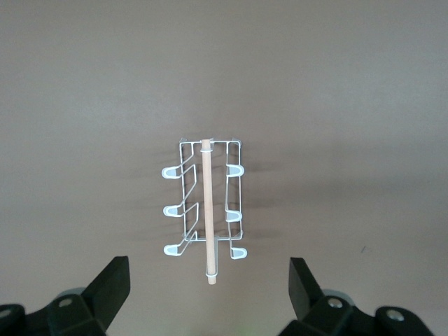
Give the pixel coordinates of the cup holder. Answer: (206, 209)
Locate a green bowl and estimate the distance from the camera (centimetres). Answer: I'd need a view that shows the green bowl, and this one doesn't.
